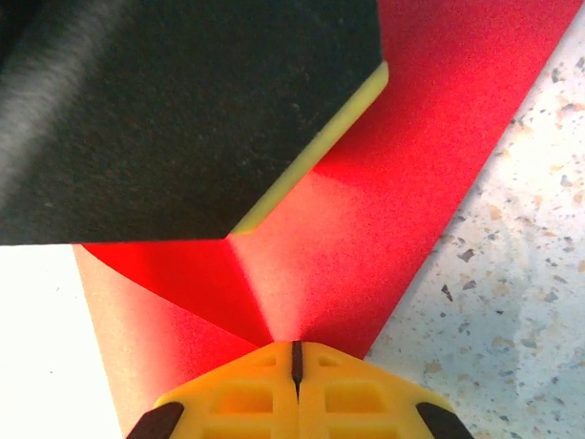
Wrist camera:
Input: What's the camera's distance to the surface at [16, 100]? Give it in cm.
Output: 3.5 centimetres
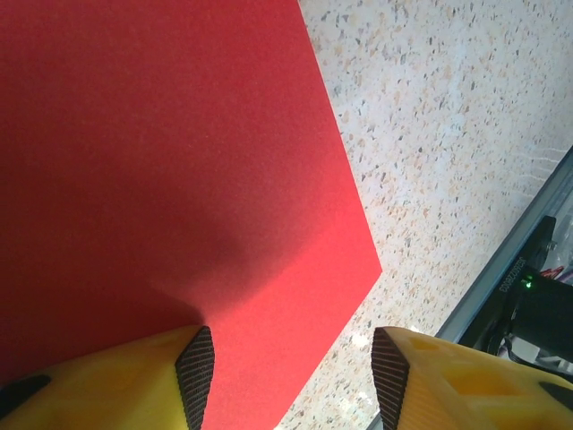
Input: What's the camera's distance to the surface at [242, 375]? Give it in cm.
Output: 10.8 centimetres
